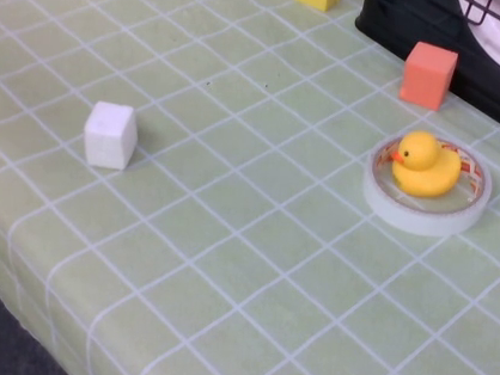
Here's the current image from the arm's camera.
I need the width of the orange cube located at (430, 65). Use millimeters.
37 mm

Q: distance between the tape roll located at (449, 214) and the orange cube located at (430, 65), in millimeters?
135 mm

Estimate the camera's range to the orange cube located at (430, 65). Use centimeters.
56.0 cm

